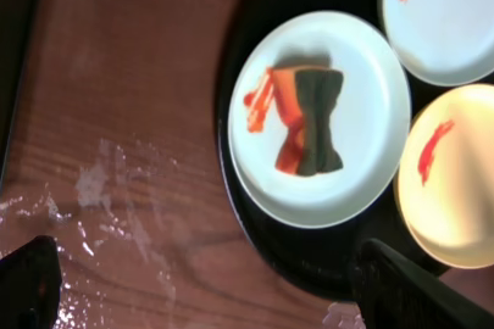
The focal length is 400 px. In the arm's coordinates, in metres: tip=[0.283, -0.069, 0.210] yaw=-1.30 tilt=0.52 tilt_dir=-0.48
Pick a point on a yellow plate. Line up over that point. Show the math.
Yellow plate: pixel (475, 174)
Where the gripper would land: (101, 139)
Error right in the picture ≈ 0.386 m
Error up in the picture ≈ -0.052 m
Picture right, in the arm's axes = (cos(yaw), sin(yaw)) = (cos(-1.30), sin(-1.30)) = (0.267, -0.964)
Picture up, in the arm's axes = (-sin(yaw), cos(yaw)) = (0.964, 0.267)
Move = error right × picture right + error up × picture up = 0.386 × (0.267, -0.964) + (-0.052) × (0.964, 0.267) = (0.053, -0.386) m
Goal = tip + move = (0.283, -0.069) + (0.053, -0.386) = (0.336, -0.455) m
Length of the move = √(0.053² + (-0.386)²) = 0.390 m
Lined up to begin with (within 0.02 m)? 0.390 ≥ 0.02, so no
